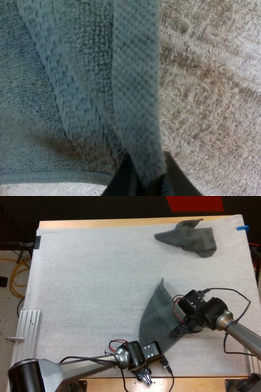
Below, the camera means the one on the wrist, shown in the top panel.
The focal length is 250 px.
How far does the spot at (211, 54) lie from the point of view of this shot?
Approximately 0.171 m.

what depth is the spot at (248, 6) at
It's roughly 0.163 m from the lens.

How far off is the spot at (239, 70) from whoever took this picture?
0.174 m, roughly.

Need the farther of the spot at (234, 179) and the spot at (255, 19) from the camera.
The spot at (234, 179), it's more distant.

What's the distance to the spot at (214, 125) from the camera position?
Its depth is about 0.185 m.

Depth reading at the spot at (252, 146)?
The depth is 0.189 m.

